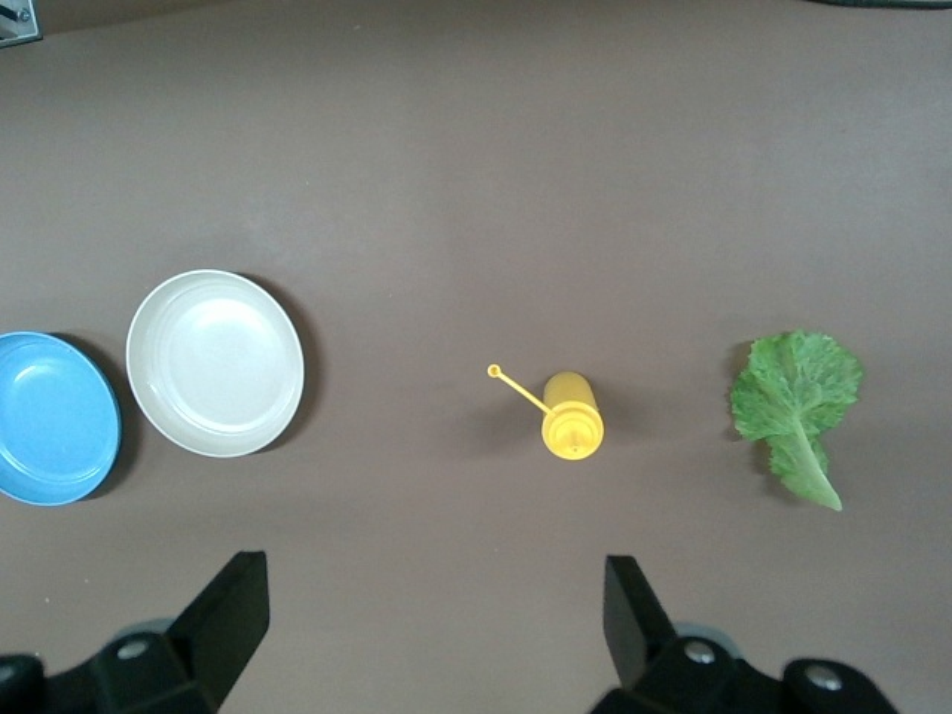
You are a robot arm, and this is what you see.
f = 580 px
Query: Which direction, right or left, in the image should the lettuce leaf be carried to place it onto the yellow bottle at (573, 430)?
Result: Left.
Query: From the viewpoint of someone looking back toward the camera, is the yellow bottle at (573, 430) right of the lettuce leaf?
Result: Yes.
Query: Is a small leftward camera yaw a good way to centre the cream-white plate at (213, 345)?
Result: Yes.
Query: In a 1x2 grid whose cells are indexed by decreasing x, which cell contains the cream-white plate at (213, 345), column 1 or column 0?
Result: Column 1.
